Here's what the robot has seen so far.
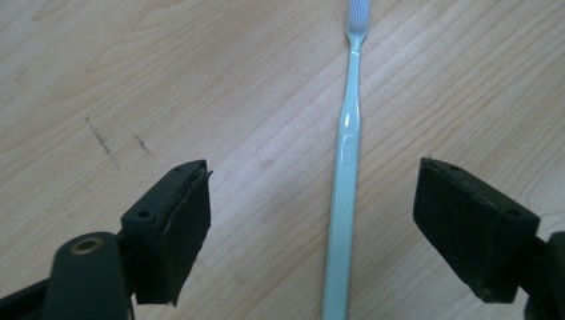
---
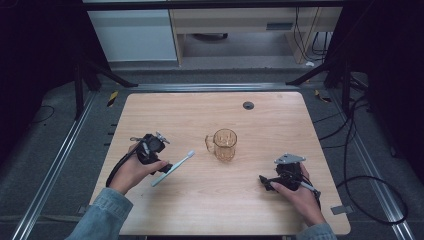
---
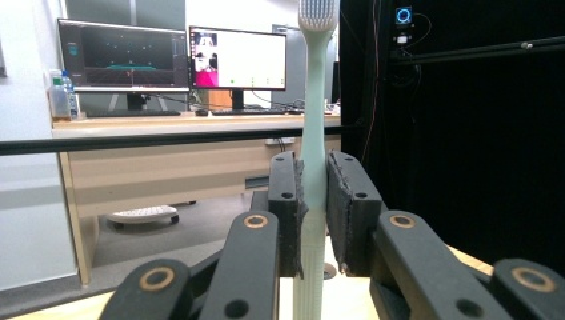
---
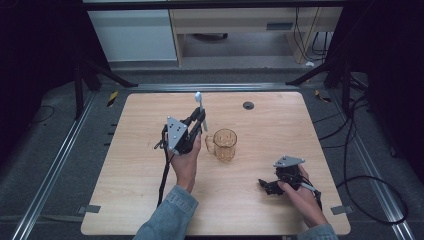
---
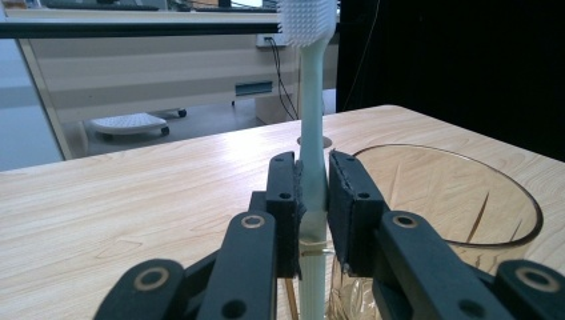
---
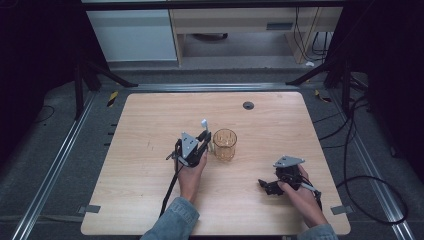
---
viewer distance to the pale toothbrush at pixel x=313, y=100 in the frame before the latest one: 104 millimeters
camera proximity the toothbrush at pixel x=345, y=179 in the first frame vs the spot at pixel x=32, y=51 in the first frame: The toothbrush at pixel x=345, y=179 in the first frame
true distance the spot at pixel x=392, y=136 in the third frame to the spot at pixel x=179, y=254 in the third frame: 1310 millimeters
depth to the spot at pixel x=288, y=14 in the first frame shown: 174 millimeters
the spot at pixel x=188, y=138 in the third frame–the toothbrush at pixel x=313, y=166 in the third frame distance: 1069 millimeters
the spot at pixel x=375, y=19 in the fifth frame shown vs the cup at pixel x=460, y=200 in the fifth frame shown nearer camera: The cup at pixel x=460, y=200 in the fifth frame shown
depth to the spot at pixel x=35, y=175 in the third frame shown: 1135 millimeters
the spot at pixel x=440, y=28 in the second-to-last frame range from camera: 1236 millimeters
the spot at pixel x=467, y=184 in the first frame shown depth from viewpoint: 78 millimeters
